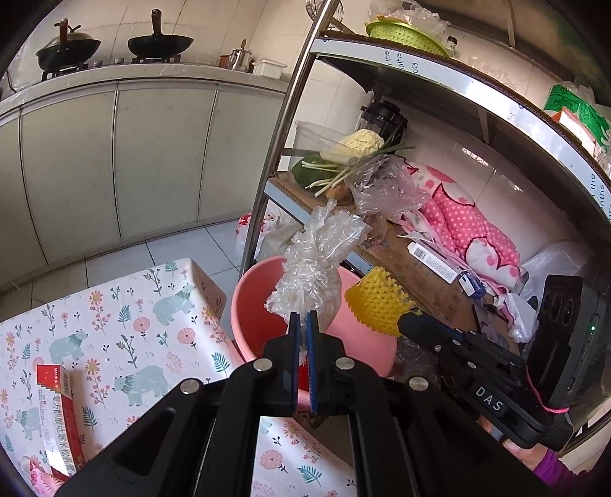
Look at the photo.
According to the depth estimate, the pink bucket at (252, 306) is 12.5 inches from the camera.
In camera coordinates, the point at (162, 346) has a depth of 8.7 inches.
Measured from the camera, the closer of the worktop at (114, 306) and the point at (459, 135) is the worktop at (114, 306).
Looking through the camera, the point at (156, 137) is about 25.9 inches away.
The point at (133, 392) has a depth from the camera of 6.6 inches.
